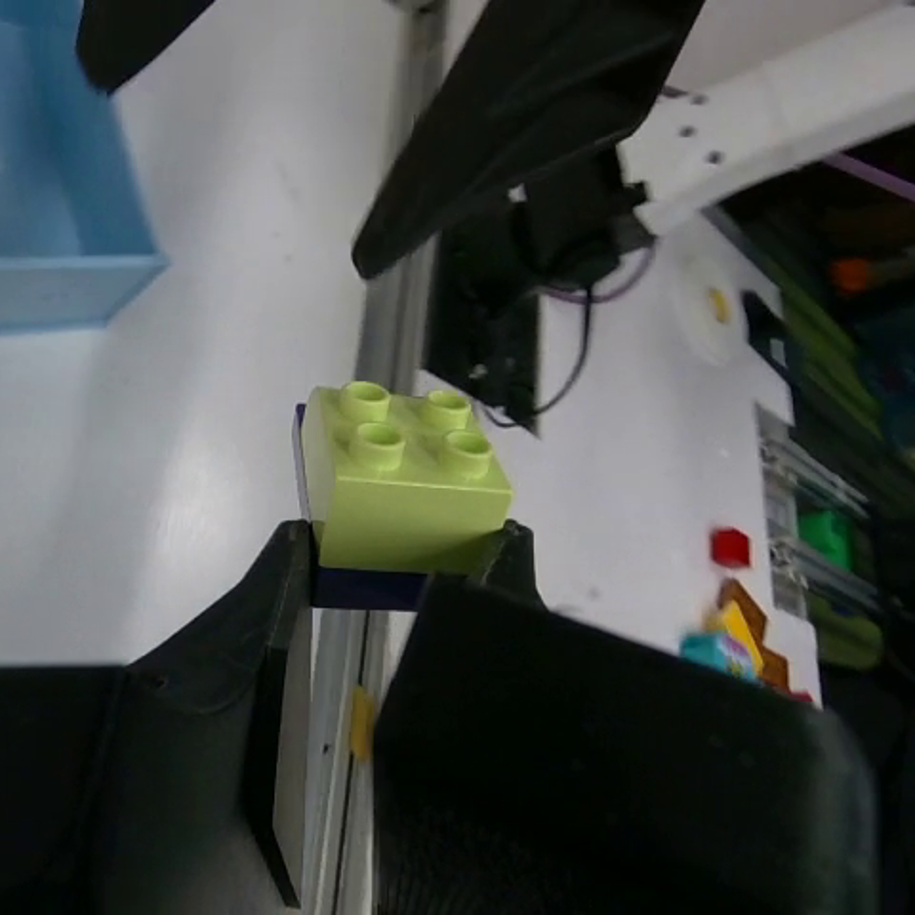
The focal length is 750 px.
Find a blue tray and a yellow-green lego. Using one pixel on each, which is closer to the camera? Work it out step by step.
Blue tray: pixel (37, 143), depth ≈ 37.0 cm
Yellow-green lego: pixel (406, 481), depth ≈ 12.6 cm
Comparison: 12.6 < 37.0
Closer: yellow-green lego
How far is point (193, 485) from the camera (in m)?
0.384
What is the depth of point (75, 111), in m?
0.350
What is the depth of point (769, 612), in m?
0.742
